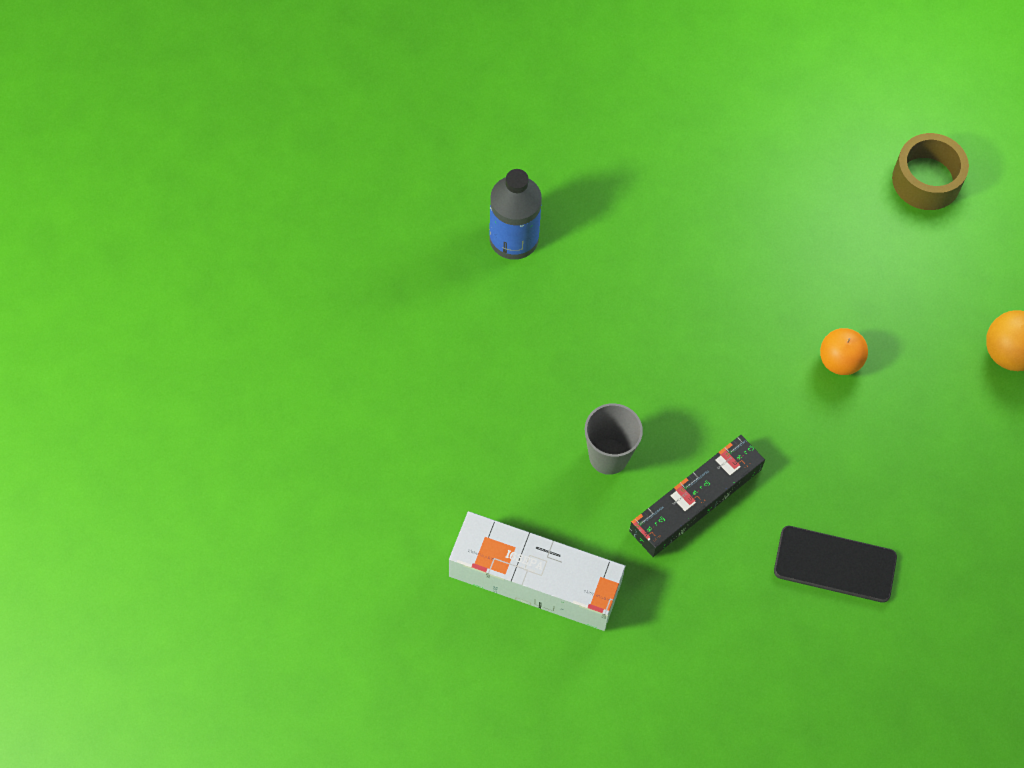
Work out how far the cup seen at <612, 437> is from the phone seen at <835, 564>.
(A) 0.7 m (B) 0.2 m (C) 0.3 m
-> C
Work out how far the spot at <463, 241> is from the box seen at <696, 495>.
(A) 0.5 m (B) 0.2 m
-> A
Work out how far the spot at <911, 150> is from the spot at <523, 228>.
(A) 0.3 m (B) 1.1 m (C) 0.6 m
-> C
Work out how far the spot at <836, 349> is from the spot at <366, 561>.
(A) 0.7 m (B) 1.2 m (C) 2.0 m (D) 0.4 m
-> A
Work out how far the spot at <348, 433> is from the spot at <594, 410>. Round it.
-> 0.3 m
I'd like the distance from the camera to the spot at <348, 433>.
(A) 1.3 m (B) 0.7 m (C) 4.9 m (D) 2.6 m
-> D
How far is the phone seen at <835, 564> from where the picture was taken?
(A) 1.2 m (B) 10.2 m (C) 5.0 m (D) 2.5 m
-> D
